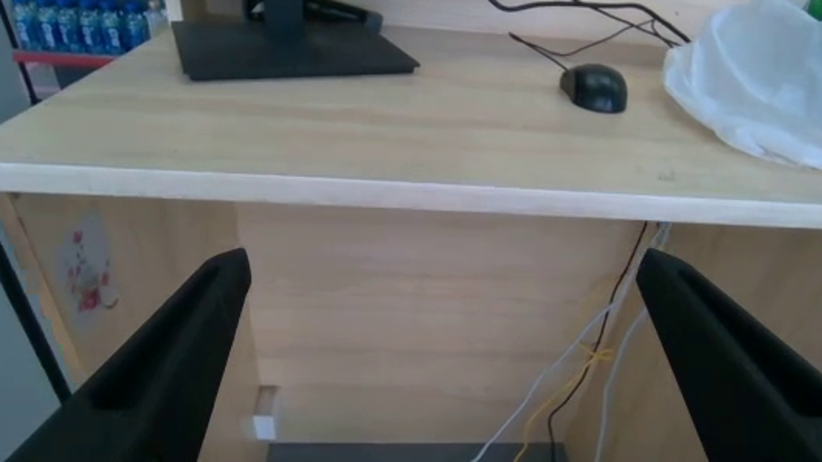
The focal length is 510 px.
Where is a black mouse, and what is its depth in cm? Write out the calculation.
Position in the image: (591, 82)
Endpoints: (562, 88), (625, 88)
Size in pixels = 625 - 562 = 63 px
Actual size ~ 6.0 cm
Distance = focal length * actual size / size in pixels = 510 * 6.0 / 63 = 48.6 cm
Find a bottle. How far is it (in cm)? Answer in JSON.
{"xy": [92, 37], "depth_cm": 154.2}
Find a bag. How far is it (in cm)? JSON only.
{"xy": [791, 90], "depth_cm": 38.0}
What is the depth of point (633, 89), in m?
0.534
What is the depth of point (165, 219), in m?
0.559
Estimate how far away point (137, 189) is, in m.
0.302
